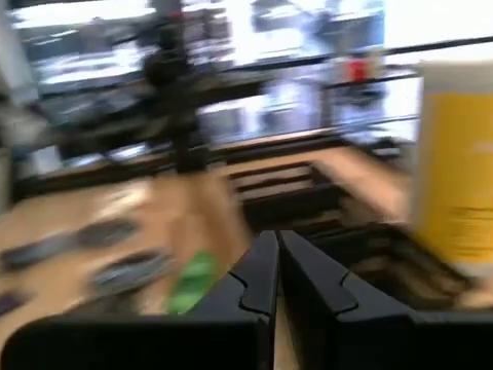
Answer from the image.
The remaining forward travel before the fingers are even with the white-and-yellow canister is 7 in.
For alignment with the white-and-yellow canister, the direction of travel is right.
